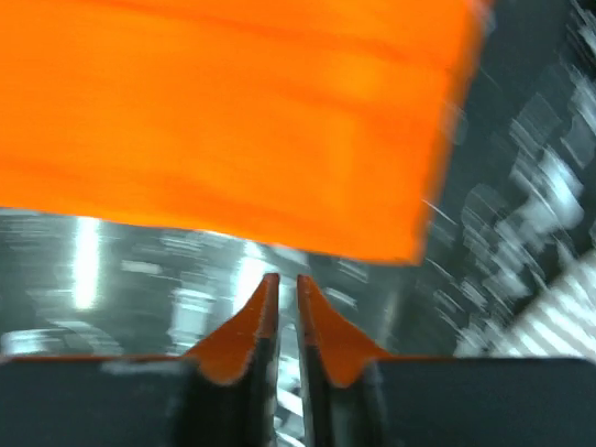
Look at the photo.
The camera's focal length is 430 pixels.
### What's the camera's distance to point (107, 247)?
About 250 millimeters

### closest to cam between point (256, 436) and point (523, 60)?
Point (256, 436)

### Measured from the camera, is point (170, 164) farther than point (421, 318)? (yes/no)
No

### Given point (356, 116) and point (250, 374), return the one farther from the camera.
Point (356, 116)

